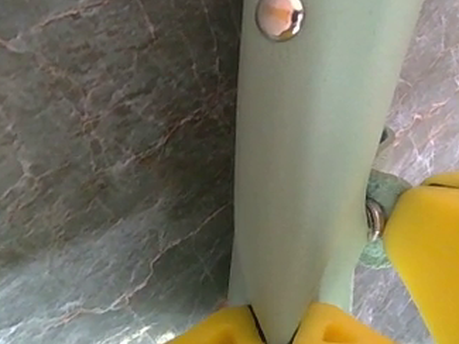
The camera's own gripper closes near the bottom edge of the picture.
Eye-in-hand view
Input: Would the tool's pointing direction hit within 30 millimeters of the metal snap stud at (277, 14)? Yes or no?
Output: no
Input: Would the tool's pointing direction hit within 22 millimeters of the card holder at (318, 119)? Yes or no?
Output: no
